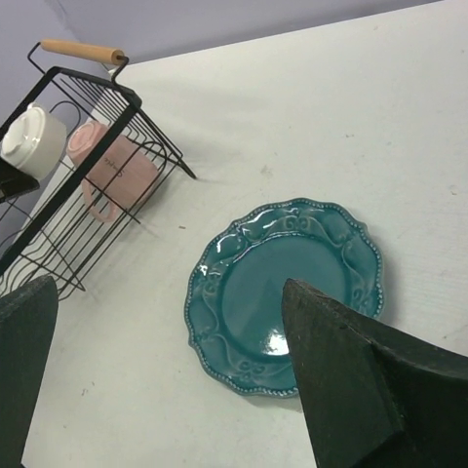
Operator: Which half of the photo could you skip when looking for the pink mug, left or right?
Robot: right
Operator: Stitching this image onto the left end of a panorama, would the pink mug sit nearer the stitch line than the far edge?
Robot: no
